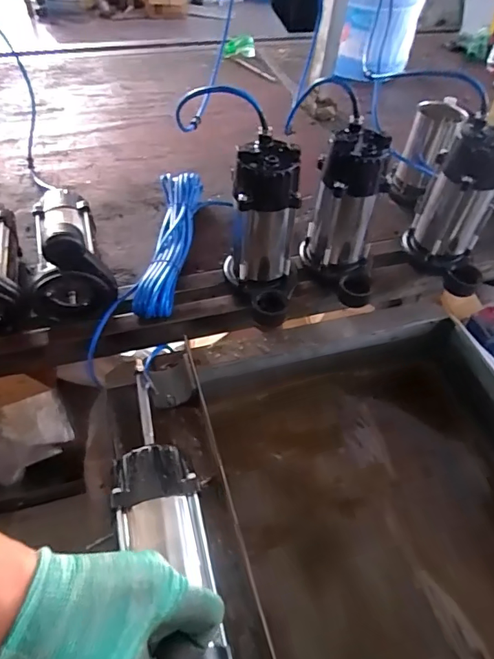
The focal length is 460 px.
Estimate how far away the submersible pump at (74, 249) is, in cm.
71.9
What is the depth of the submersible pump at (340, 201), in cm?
70.3
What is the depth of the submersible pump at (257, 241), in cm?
67.9
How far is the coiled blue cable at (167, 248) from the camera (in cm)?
80.8
